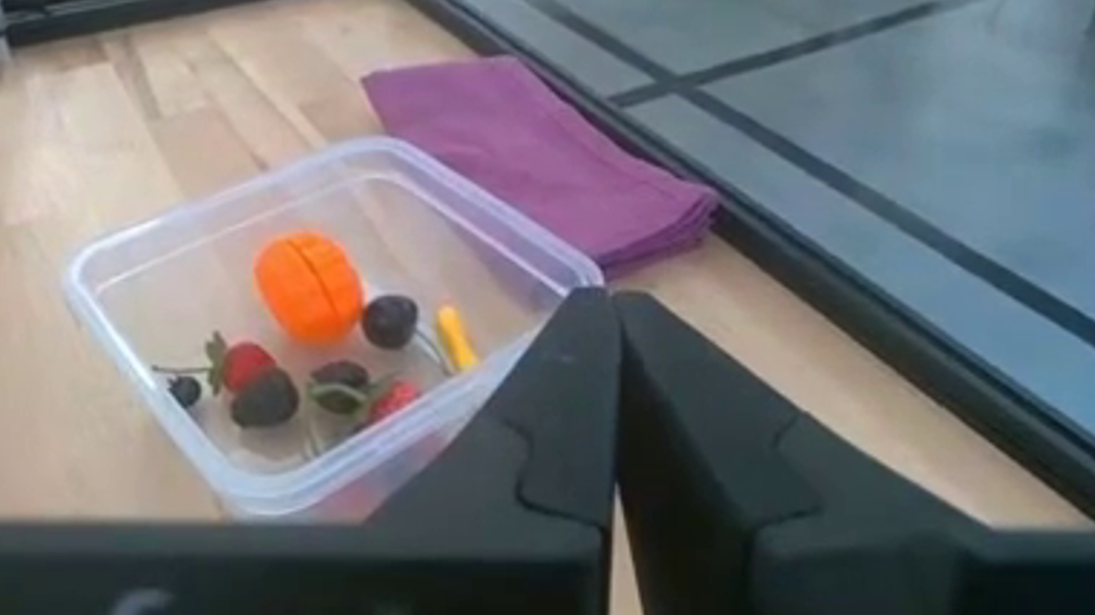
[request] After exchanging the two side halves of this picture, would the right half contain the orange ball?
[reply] Yes
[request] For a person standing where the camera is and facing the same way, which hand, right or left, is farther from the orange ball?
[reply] Right
